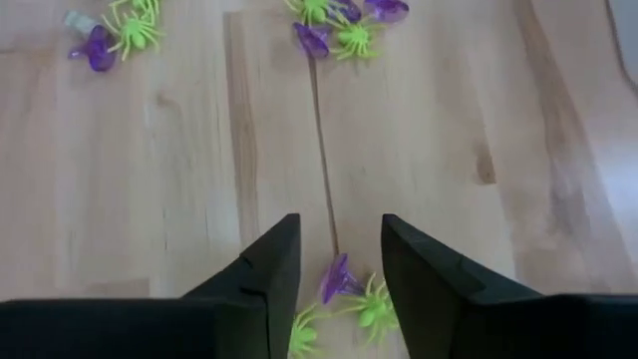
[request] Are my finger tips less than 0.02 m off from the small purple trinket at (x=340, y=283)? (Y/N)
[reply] N.
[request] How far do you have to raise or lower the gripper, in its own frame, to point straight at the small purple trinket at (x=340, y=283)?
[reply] Down by 0.044 m.
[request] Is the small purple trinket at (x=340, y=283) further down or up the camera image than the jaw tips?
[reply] Down.
